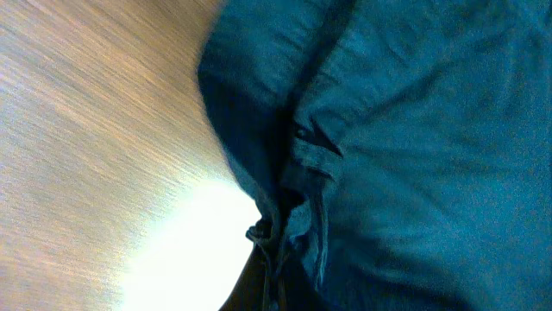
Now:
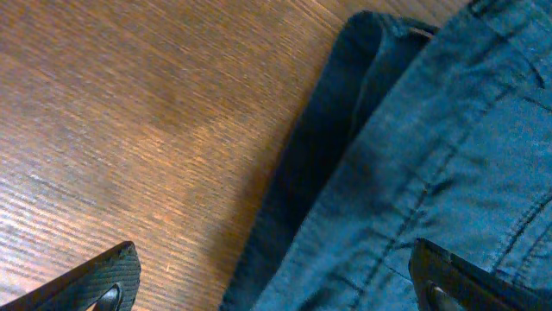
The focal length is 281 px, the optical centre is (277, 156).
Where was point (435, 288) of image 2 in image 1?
on the gripper
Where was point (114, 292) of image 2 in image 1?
on the gripper
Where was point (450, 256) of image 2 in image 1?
on the gripper
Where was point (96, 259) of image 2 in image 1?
on the gripper
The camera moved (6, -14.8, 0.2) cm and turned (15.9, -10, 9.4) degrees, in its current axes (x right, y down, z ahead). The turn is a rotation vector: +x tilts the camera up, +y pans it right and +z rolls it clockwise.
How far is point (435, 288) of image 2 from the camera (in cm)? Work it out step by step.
In image 1: it moves with the camera, so can't triangulate
Estimated depth ≈ 8.2 cm
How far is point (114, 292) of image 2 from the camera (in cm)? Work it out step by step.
In image 1: it moves with the camera, so can't triangulate
Estimated depth ≈ 8.2 cm
